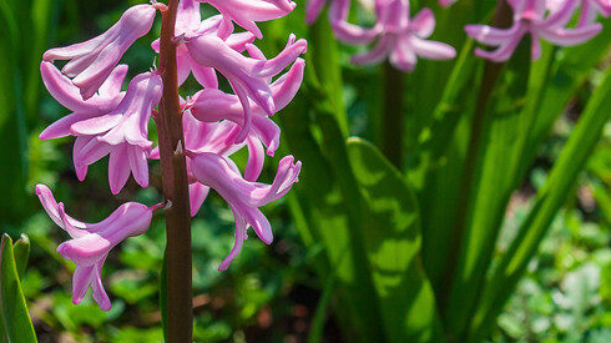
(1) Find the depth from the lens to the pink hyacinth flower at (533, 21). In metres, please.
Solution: 0.487 metres
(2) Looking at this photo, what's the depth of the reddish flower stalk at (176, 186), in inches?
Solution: 16.1 inches
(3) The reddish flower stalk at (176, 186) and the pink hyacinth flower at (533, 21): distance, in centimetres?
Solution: 15.1 centimetres
